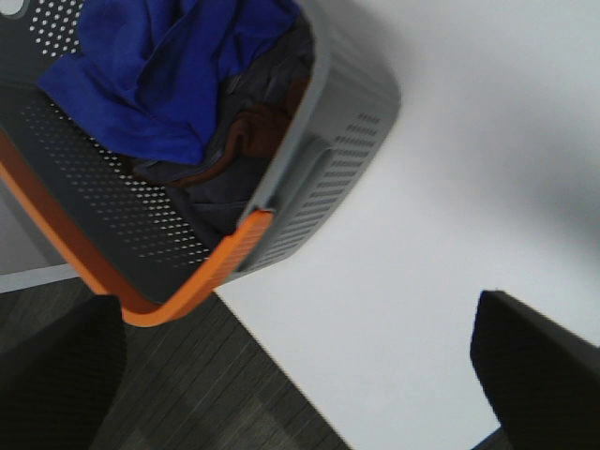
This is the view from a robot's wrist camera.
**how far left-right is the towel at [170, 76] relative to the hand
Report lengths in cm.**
Best guess: 11.5 cm to the left.

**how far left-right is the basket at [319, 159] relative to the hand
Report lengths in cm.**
Best guess: 1.8 cm to the right.

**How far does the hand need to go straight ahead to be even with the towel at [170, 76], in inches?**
Estimated 13.9 in.

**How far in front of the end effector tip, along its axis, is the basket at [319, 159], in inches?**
Close to 8.3 in.

